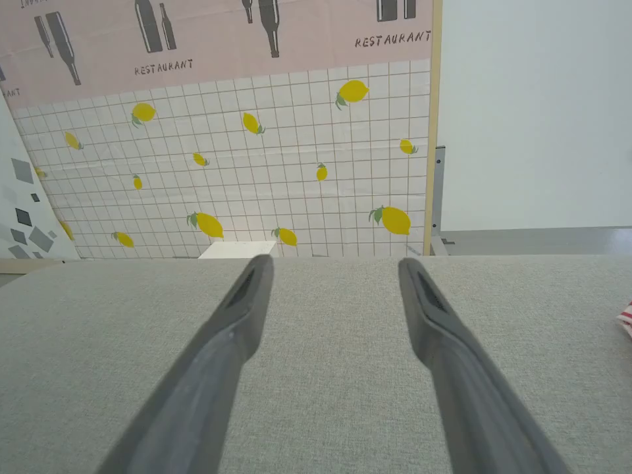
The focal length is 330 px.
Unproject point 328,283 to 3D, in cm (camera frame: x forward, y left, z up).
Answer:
(41.2, -1.7, -5.8)

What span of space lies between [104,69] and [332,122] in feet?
2.155

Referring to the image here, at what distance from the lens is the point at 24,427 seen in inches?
10.55

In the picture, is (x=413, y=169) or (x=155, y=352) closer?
(x=155, y=352)

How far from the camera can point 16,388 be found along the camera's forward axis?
308 mm

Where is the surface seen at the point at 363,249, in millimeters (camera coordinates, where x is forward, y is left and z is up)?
(1008, -152, -40)

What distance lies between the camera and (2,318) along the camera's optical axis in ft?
1.421

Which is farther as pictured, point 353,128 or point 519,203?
point 519,203

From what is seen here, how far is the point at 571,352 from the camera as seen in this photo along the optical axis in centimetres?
26.8

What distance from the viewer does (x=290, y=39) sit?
0.792 m

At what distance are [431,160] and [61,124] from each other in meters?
1.119

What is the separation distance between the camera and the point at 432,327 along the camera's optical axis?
79 millimetres

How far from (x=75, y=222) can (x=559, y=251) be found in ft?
5.573

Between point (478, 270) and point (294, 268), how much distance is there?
0.240 m

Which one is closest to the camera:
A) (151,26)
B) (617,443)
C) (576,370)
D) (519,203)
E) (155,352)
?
(617,443)

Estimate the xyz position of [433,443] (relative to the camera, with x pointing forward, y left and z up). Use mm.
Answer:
(218, -80, -140)

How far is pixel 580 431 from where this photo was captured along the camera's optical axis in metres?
0.208

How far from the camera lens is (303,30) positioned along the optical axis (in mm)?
778

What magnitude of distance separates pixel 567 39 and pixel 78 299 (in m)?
1.211

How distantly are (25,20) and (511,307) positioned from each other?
134.3 cm

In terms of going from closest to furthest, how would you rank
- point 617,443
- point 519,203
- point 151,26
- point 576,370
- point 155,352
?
point 617,443 → point 576,370 → point 155,352 → point 151,26 → point 519,203

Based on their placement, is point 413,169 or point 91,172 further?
point 91,172

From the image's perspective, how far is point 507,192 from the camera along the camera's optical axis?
101.6 cm
